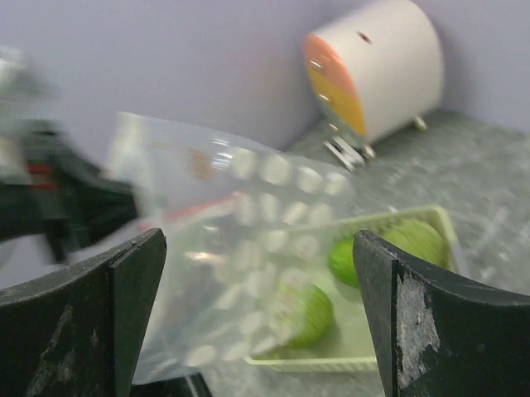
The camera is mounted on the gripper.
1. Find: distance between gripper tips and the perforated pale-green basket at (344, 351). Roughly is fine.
39 centimetres
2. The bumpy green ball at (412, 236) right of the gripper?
Yes
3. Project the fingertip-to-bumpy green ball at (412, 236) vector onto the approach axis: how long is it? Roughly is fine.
15 centimetres
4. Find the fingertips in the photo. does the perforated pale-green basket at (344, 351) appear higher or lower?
Lower
